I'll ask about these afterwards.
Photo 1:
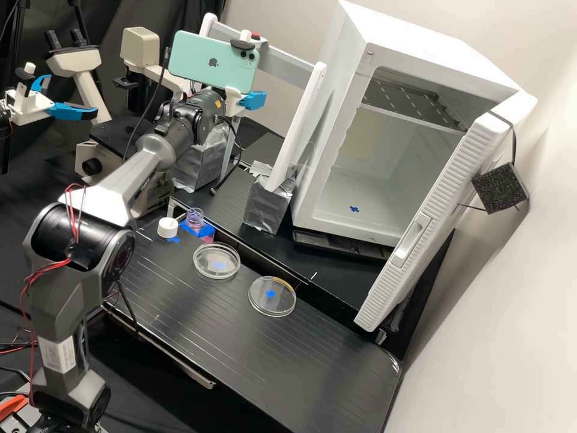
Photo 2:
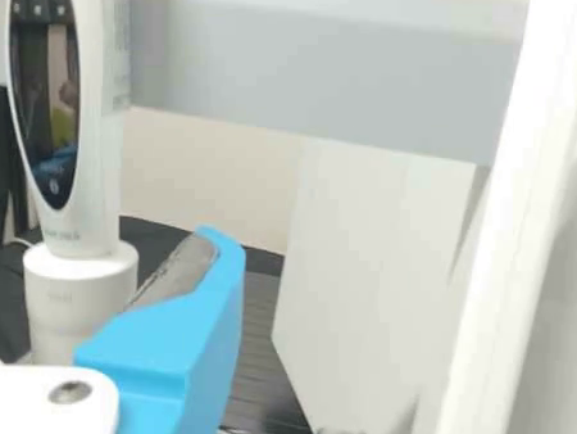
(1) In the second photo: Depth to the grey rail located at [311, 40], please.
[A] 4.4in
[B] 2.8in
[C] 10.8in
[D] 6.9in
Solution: [D] 6.9in
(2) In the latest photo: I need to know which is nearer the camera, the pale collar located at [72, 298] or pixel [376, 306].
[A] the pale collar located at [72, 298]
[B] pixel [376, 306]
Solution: [A] the pale collar located at [72, 298]
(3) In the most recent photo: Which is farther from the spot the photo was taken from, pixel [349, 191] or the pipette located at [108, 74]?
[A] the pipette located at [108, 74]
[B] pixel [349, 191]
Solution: [B] pixel [349, 191]
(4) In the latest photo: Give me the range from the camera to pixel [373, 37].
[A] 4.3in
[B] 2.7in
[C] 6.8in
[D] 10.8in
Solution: [C] 6.8in
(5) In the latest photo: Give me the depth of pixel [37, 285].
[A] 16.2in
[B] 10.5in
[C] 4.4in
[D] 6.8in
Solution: [D] 6.8in
